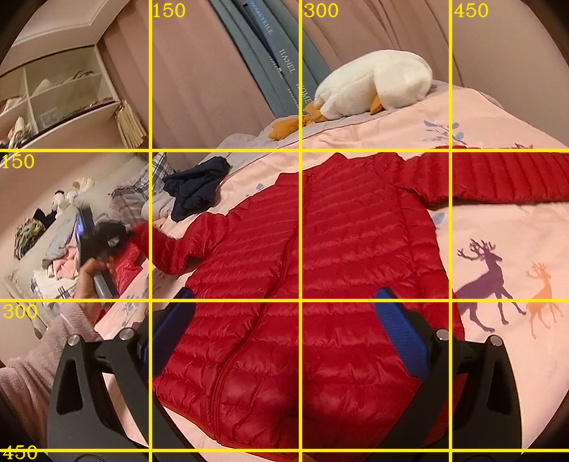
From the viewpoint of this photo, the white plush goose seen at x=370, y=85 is 59.4 cm away.
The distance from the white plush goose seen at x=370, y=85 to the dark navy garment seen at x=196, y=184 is 74.2 cm.
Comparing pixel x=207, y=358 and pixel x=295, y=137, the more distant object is pixel x=295, y=137.
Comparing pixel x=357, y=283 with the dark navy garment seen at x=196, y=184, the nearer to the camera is pixel x=357, y=283.
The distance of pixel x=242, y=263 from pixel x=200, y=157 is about 148.5 cm.
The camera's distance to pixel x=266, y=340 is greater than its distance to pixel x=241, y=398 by 5.5 cm.
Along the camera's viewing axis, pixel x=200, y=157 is 157.3 cm out.
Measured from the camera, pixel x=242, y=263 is 35.3 cm away.
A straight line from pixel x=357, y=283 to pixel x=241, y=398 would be 16.0 cm long.
